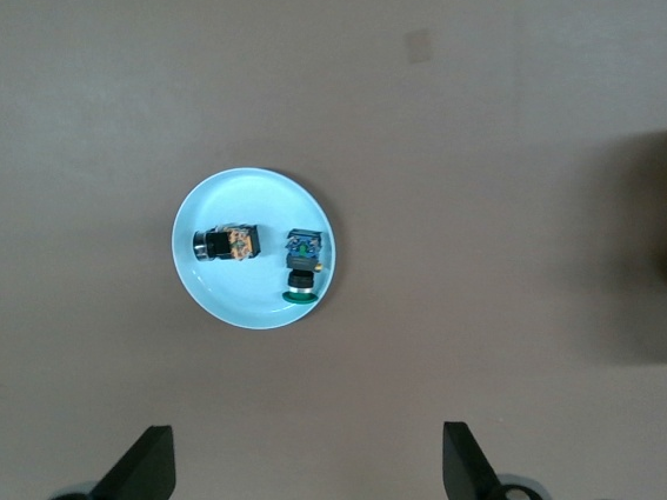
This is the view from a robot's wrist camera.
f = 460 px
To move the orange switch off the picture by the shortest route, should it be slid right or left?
left
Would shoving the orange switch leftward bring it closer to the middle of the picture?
no
